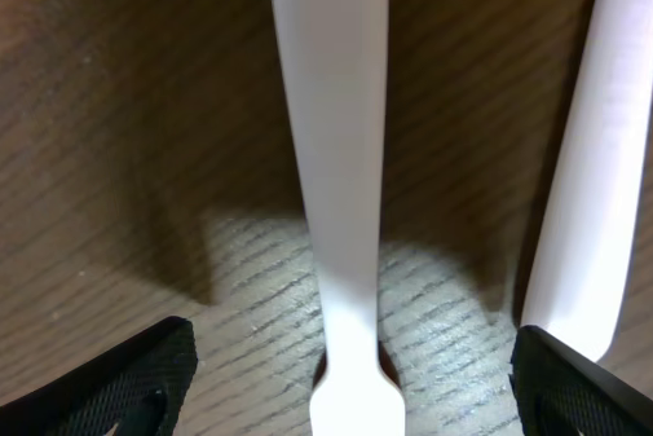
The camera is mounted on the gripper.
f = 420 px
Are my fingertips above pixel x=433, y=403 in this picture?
Yes.
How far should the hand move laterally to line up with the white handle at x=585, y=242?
About 5.4cm right.
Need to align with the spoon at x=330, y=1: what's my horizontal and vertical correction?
0.4cm left and 7.3cm up should do it.
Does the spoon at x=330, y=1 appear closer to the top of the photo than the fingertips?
Yes.
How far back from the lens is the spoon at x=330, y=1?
I'd say 8.3cm.
